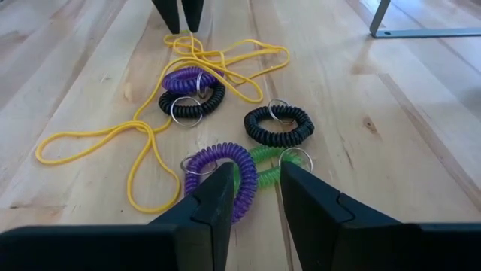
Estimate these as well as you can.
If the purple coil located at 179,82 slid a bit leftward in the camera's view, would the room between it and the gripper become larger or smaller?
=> larger
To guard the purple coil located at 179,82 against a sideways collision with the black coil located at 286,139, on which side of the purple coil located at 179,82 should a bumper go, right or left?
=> right
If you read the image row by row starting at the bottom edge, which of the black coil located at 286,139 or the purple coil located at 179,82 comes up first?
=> the black coil
